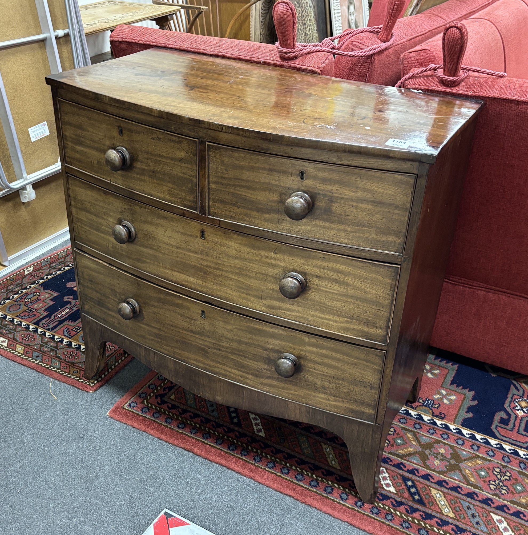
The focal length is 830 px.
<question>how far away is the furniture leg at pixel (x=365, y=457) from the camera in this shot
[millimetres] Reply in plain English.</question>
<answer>From the viewpoint of this photo, the furniture leg at pixel (x=365, y=457) is 1755 mm away.</answer>
